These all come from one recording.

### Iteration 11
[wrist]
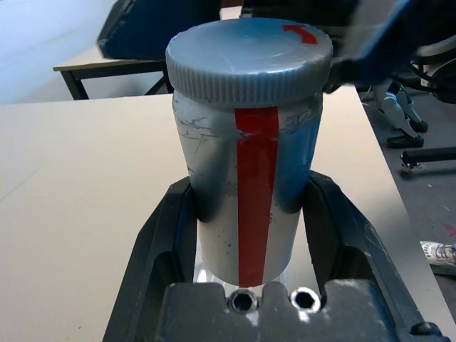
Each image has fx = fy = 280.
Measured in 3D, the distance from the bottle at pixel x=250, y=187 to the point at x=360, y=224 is 1.5 inches.
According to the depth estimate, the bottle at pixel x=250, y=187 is 4.0 inches from the camera.

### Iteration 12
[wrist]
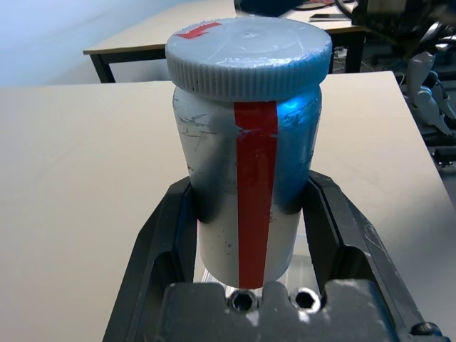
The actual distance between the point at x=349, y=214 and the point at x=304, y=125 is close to 1.3 inches.
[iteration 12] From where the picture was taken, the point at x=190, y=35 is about 3.7 inches away.
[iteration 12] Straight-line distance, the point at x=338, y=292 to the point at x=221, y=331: 1.1 inches.
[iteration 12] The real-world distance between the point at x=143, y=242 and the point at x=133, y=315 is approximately 0.9 inches.
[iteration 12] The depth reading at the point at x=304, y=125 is 3.6 inches.
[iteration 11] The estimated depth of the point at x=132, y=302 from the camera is 2.7 inches.
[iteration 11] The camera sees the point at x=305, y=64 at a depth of 3.0 inches.
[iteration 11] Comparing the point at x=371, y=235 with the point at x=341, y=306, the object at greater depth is the point at x=371, y=235.
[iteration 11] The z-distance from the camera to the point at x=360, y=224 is 3.4 inches.
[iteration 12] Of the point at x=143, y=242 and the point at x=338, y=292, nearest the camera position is the point at x=338, y=292.
